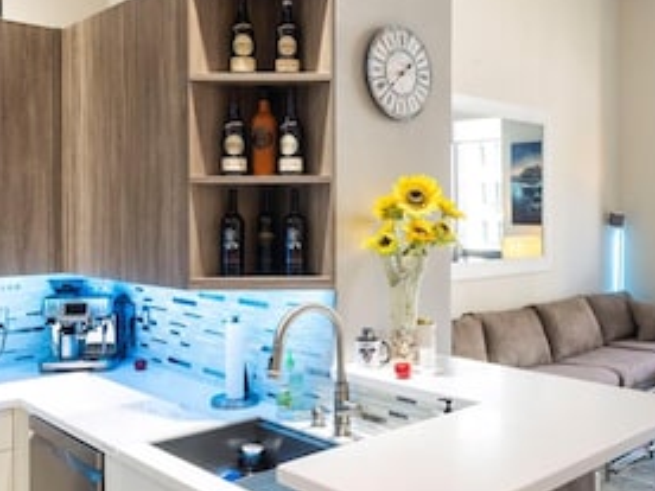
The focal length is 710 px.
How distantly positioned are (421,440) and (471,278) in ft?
11.2

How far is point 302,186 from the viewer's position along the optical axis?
2.40 metres

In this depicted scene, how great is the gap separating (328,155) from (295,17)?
49cm

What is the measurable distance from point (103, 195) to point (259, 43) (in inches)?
33.5

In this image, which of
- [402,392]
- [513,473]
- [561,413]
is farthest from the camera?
[402,392]

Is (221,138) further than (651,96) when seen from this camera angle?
No

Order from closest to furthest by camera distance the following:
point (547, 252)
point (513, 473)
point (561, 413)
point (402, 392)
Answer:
point (513, 473)
point (561, 413)
point (402, 392)
point (547, 252)

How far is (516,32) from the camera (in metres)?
5.12

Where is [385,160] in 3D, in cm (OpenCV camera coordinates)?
(21, -30, 242)

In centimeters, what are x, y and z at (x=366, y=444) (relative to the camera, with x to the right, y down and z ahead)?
(9, 43, 156)

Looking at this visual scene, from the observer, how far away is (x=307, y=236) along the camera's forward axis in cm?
238

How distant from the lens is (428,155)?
8.41 ft

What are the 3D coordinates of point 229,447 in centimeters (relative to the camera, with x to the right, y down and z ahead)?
(-29, 63, 228)

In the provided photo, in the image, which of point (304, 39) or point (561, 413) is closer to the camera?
point (561, 413)

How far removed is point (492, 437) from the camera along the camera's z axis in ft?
5.15

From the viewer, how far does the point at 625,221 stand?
621 centimetres

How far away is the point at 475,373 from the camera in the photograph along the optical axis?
86.0 inches

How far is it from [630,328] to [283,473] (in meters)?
5.08

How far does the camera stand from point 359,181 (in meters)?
2.35

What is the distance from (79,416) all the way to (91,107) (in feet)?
3.80

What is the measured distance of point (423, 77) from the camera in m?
2.49

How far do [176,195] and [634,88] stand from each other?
5231mm
